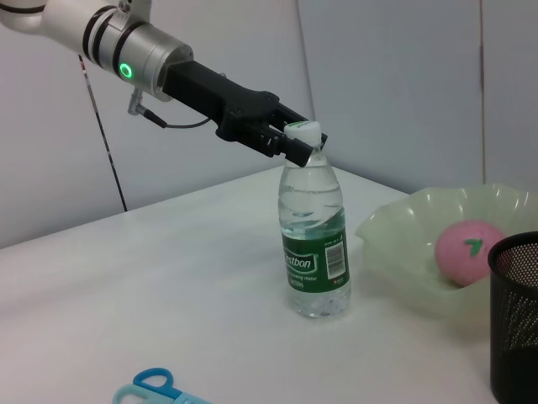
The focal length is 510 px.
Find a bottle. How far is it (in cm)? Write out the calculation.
Pixel: (311, 202)
Edge pixels: (301, 122), (323, 316)
Span in the image = sqrt((323 - 301)^2 + (316 - 122)^2) = 195 px
Physical span ≈ 17.7 cm
Distance from the camera = focal length * physical span / span in the image = 510 * 17.7 / 195 = 46.3 cm
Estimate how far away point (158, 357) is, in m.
0.470
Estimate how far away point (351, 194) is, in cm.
77.2
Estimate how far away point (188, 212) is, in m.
0.811
